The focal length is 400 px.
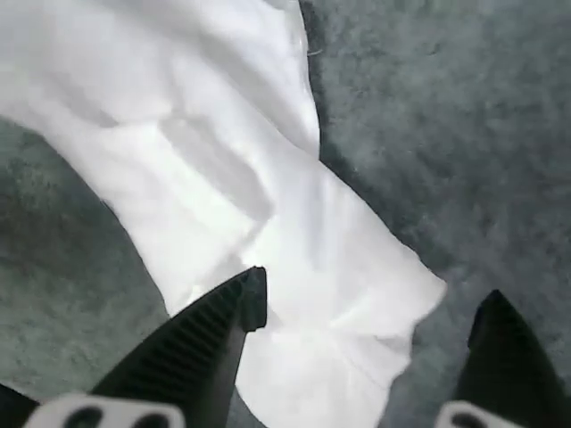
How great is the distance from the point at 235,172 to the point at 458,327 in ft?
0.508

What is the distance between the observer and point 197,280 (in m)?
0.207

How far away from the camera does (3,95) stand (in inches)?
7.22

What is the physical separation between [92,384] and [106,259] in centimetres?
8.8

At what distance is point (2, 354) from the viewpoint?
236 millimetres

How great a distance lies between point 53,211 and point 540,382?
21.6 centimetres

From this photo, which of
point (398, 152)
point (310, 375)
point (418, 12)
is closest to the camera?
point (418, 12)

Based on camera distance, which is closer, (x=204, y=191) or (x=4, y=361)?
(x=204, y=191)

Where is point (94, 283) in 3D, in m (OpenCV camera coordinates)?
(-0.109, 0.038, 0.221)

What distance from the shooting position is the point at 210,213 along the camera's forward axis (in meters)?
0.190

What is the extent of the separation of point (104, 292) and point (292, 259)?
109 mm

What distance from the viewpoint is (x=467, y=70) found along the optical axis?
0.183m

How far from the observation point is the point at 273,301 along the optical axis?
0.210 m

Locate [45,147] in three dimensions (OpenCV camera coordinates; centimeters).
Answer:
(-12.0, -3.2, 19.5)

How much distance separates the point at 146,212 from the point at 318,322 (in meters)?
0.104

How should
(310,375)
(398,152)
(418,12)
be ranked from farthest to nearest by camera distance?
(310,375), (398,152), (418,12)

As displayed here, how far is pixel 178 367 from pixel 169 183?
115mm

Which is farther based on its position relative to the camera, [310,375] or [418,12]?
[310,375]

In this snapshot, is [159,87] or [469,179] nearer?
[159,87]

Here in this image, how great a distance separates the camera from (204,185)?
0.185 metres

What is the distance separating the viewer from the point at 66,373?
0.242 m

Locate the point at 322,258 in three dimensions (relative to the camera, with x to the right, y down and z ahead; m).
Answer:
(0.014, 0.022, 0.201)

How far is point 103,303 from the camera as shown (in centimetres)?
22.6
